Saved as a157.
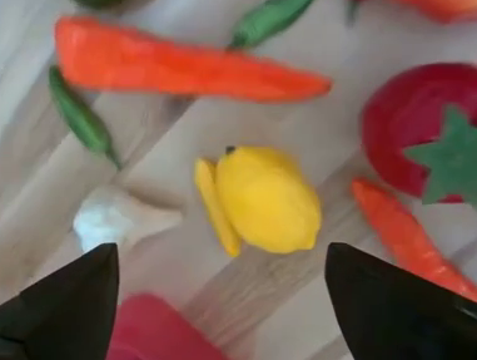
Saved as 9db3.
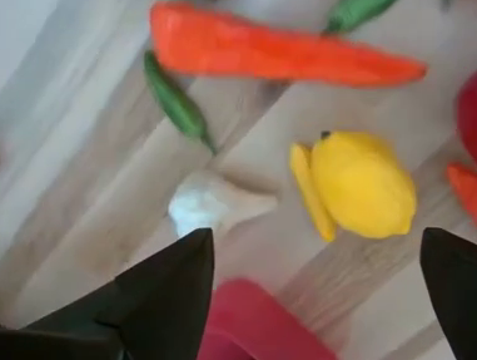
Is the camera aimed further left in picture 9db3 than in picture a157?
yes

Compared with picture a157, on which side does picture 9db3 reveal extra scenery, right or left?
left

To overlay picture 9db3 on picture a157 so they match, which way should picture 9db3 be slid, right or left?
left

